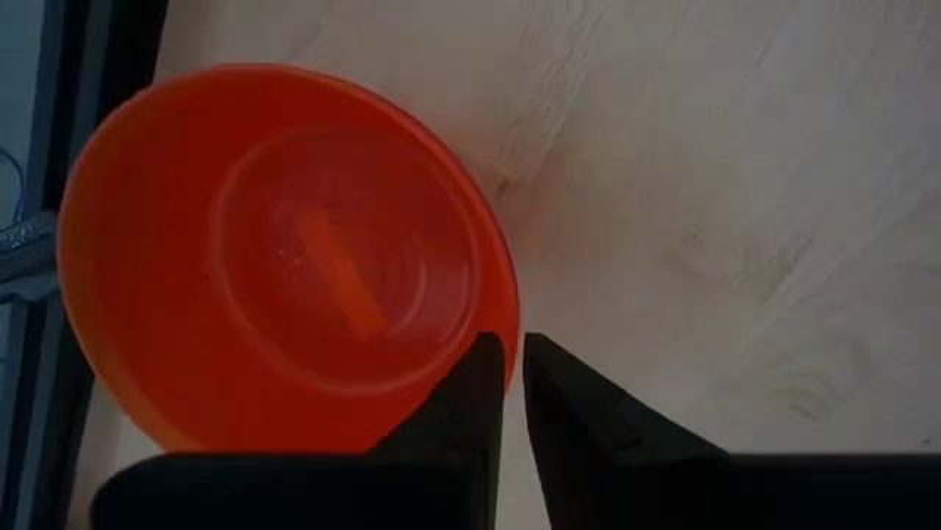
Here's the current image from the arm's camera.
> How far must the end effector move forward until its tips are level with the small red bowl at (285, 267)?
~4.4cm
> What would it take, sideways and vertically, for the arm to point at the small red bowl?
6.9cm left, 0.5cm up
